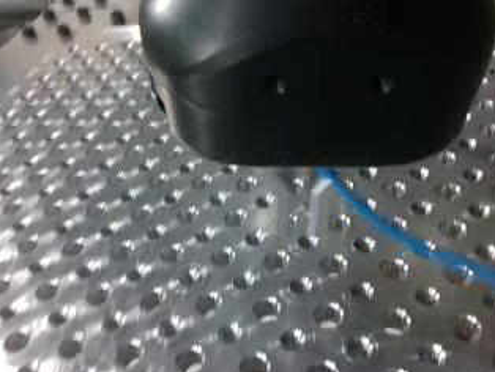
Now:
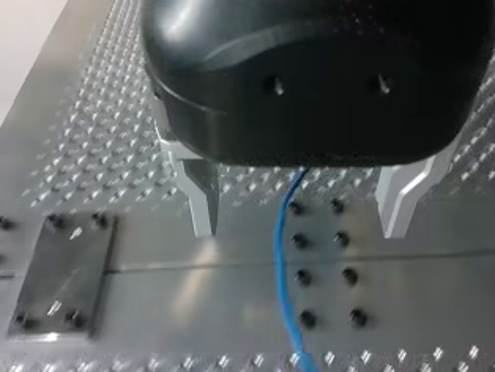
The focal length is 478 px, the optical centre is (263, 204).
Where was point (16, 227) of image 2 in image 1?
out of view
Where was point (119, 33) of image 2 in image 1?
out of view
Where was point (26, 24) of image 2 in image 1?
out of view
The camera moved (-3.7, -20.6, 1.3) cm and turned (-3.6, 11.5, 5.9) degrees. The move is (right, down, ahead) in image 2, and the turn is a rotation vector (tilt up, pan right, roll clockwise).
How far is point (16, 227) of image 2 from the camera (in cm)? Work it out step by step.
Same point in image 1: out of view, so can't triangulate
Depth by eye ~ 34.8 cm
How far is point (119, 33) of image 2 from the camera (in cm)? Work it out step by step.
Same point in image 1: out of view, so can't triangulate
Depth by eye ~ 53.5 cm
